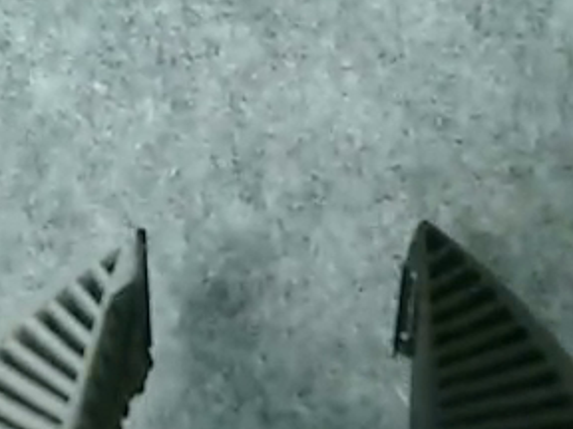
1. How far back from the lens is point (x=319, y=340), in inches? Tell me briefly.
Point (x=319, y=340) sits 6.1 inches from the camera.
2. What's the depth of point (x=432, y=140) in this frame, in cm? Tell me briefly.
The depth of point (x=432, y=140) is 16.1 centimetres.
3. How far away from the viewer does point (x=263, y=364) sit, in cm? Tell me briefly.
Along the camera's viewing axis, point (x=263, y=364) is 15.4 centimetres out.
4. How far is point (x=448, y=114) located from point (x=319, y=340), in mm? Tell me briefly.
The actual distance between point (x=448, y=114) and point (x=319, y=340) is close to 46 millimetres.
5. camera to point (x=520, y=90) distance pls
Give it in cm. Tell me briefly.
Looking through the camera, point (x=520, y=90) is about 16.4 centimetres away.
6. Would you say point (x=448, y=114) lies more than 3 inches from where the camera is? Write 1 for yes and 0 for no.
1
